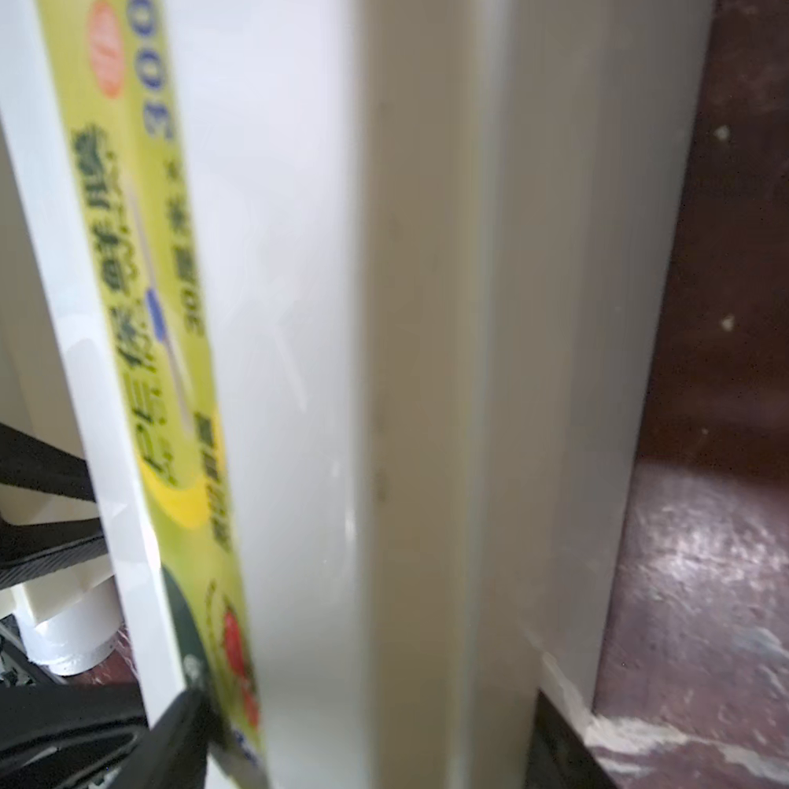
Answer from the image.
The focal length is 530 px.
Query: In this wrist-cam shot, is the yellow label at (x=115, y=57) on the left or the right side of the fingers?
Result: From what I can see, left.
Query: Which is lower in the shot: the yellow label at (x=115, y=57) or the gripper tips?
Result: In the shot, the gripper tips appear lower than the yellow label at (x=115, y=57).
